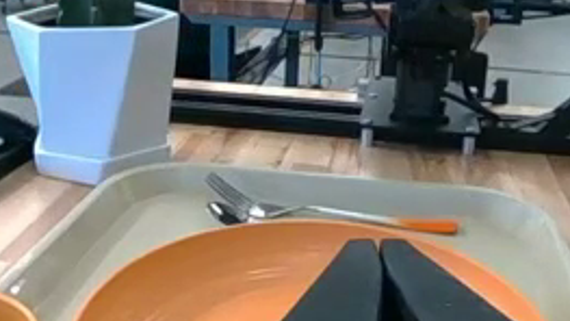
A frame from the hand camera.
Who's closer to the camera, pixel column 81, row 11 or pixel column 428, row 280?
Pixel column 428, row 280, it seems.
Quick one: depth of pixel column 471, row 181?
Depth: 65.7 cm.
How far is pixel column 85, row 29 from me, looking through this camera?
It's 57.0 cm away.
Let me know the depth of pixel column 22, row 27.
Around 58.9 cm.
